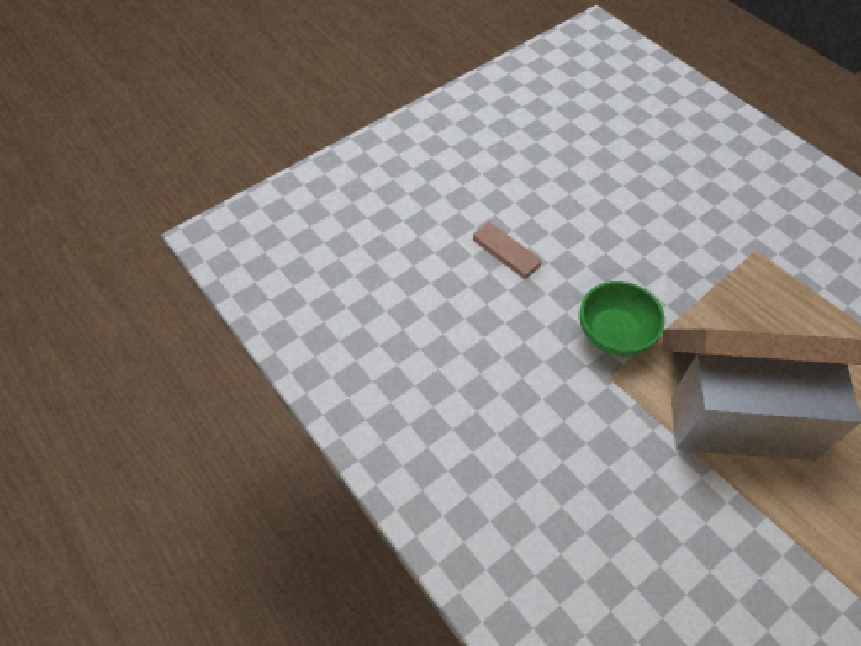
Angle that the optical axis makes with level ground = 57°
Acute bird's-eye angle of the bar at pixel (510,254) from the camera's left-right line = 45°
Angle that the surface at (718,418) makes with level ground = 88°
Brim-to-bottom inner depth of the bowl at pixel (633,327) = 2.8 centimeters
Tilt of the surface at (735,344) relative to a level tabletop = 32°
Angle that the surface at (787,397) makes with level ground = 0°
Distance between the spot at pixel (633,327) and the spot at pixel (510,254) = 15.7 centimeters
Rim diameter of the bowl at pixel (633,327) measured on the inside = 7.9 centimeters
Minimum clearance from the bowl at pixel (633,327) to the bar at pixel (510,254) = 7.4 centimeters
